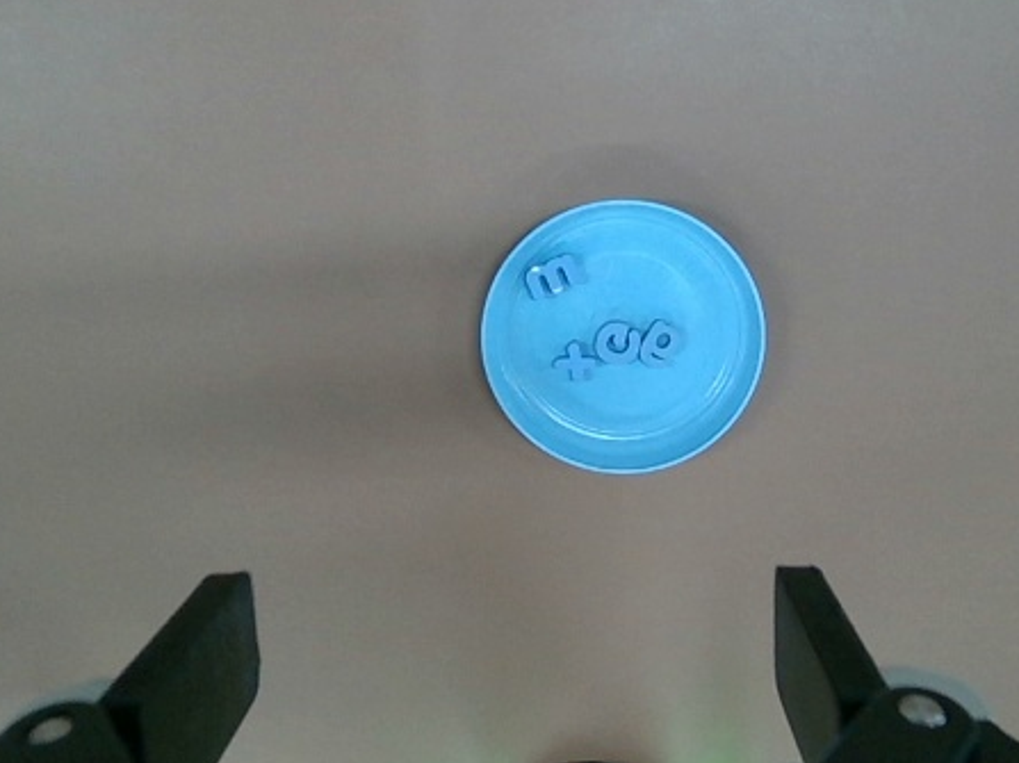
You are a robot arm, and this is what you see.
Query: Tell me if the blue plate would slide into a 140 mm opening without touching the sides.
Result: No.
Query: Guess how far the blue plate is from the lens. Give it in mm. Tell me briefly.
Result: Measured from the camera, the blue plate is 632 mm away.
